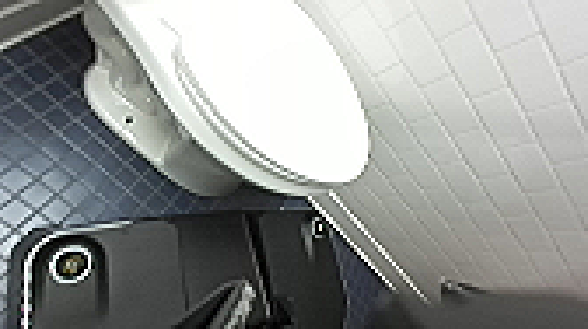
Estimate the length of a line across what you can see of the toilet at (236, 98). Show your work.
Real size: about 66.2 cm
Edges: (89, 98), (355, 98)
Size in the image = 355 - 89 = 266 px
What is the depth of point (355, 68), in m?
0.752
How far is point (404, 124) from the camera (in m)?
0.800
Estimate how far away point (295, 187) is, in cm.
62.1
